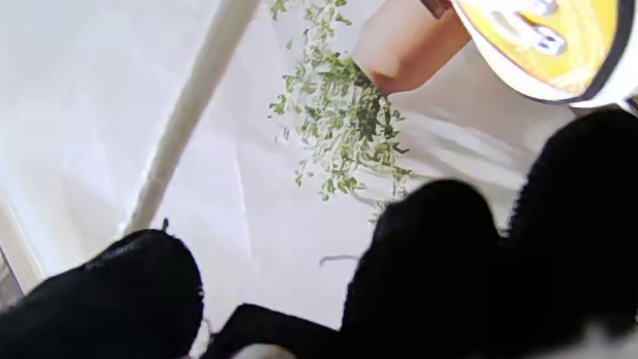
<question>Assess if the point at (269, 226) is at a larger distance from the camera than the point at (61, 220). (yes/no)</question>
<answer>No.</answer>
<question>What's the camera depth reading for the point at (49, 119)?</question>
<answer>Roughly 0.652 m.</answer>
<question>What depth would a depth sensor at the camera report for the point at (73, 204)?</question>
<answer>Roughly 0.629 m.</answer>
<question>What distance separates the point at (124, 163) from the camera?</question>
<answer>Roughly 0.614 m.</answer>
